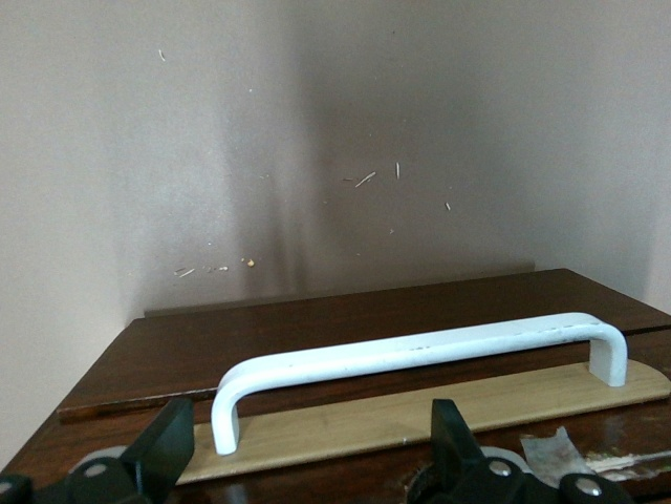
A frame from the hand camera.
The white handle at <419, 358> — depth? 15.4 cm
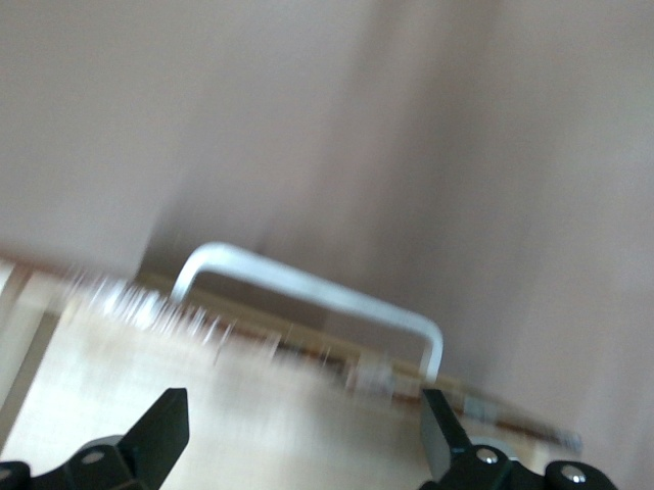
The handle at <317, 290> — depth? 38.6 cm
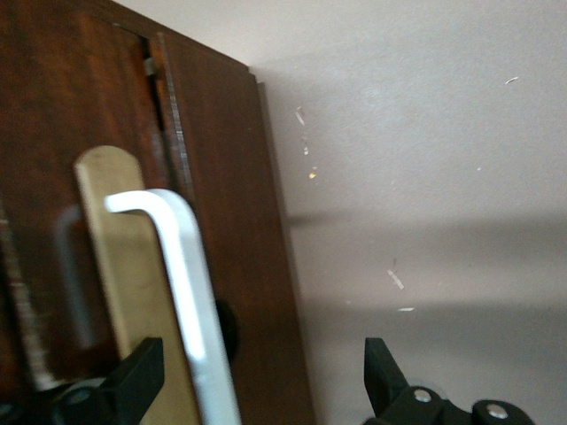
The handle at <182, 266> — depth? 12.9 cm
